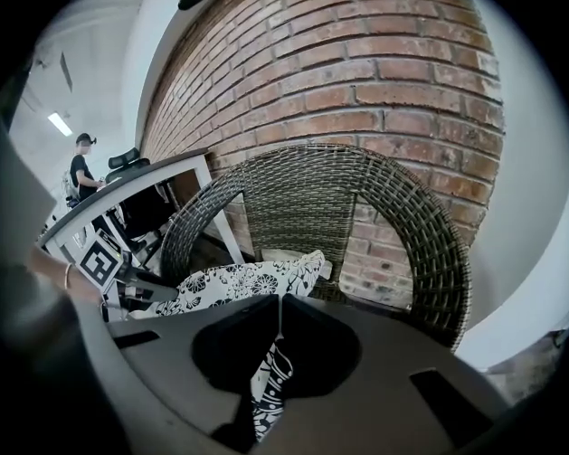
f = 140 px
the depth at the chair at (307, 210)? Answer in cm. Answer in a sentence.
I'd estimate 31.2cm.
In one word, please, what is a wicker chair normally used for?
Sitting
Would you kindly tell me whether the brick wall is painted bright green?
No, it isn't.
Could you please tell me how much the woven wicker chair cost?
Sorry, the photo can't show that.
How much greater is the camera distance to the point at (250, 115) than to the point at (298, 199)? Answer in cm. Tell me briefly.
Close to 5.4cm.
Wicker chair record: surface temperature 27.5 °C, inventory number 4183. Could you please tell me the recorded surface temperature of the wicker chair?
27.5 °C
